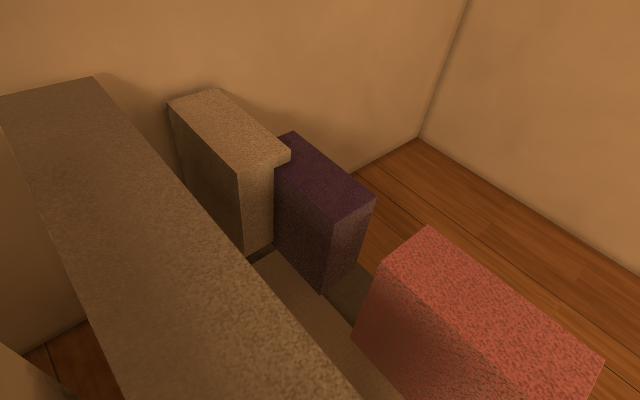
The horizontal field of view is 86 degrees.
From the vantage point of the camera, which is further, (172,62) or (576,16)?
(576,16)

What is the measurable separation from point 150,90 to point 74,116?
0.274m

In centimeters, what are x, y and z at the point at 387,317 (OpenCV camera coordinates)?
(11.7, 20.4, 59.5)

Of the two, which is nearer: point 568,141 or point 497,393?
point 497,393

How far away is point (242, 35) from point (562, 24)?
1.155 m

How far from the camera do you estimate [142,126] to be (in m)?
0.805

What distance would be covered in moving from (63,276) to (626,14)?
1.853 m

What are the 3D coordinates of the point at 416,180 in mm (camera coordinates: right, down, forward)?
(470, -95, 1668)

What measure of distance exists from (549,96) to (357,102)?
76.5cm

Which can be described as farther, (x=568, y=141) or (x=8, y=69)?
(x=568, y=141)

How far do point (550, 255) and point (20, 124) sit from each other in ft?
5.601

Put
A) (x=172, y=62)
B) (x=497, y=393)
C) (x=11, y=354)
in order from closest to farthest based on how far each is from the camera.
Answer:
(x=11, y=354)
(x=497, y=393)
(x=172, y=62)

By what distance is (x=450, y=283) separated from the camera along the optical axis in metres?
0.524

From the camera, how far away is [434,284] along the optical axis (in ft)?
1.707

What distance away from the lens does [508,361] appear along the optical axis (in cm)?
45.0

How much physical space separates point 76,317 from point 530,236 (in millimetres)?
1716

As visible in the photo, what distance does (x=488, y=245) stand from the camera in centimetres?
142.8

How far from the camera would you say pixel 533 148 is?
1.489 metres

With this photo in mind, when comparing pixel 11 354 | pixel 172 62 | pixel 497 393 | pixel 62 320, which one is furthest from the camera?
pixel 62 320

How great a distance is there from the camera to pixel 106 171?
17.61 inches

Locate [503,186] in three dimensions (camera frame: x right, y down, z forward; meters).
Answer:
(0.893, -0.066, 1.669)

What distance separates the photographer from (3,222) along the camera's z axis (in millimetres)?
725

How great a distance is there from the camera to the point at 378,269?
0.552 meters
